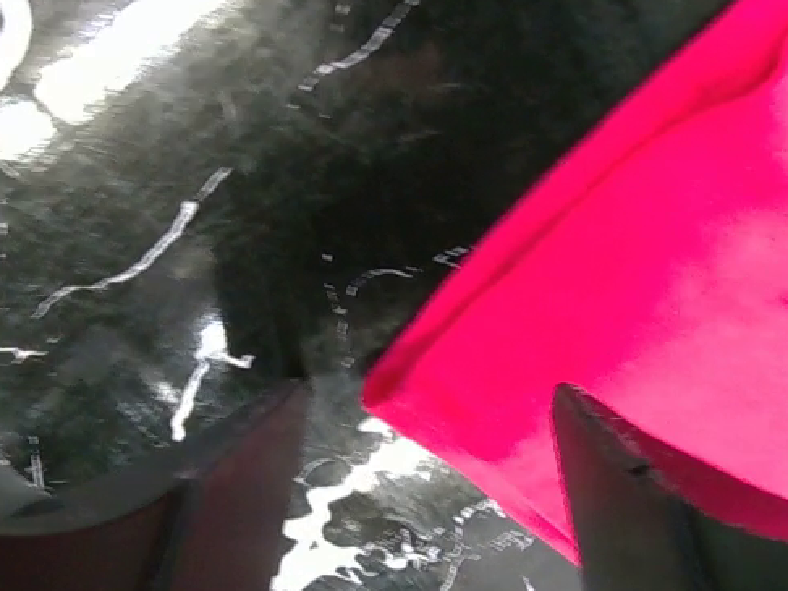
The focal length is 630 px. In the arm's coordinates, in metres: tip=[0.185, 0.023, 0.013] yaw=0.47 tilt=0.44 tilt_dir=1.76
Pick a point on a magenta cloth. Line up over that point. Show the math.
Magenta cloth: pixel (728, 266)
Going straight down, the gripper lands at: (424, 395)
Error right in the picture: about 0.072 m
Error up in the picture: about 0.031 m
Picture right, in the arm's axes = (cos(yaw), sin(yaw)) = (cos(0.47), sin(0.47)) = (0.892, 0.453)
Picture up, in the arm's axes = (-sin(yaw), cos(yaw)) = (-0.453, 0.892)
Move = error right * picture right + error up * picture up = 0.072 * (0.892, 0.453) + 0.031 * (-0.453, 0.892) = (0.050, 0.060) m
New position = tip + move = (0.185, 0.023) + (0.050, 0.060) = (0.235, 0.083) m
Distance to move = sqrt(0.050^2 + 0.060^2) = 0.078 m
Already lined up (within 0.02 m)? 0.078 >= 0.02, so no
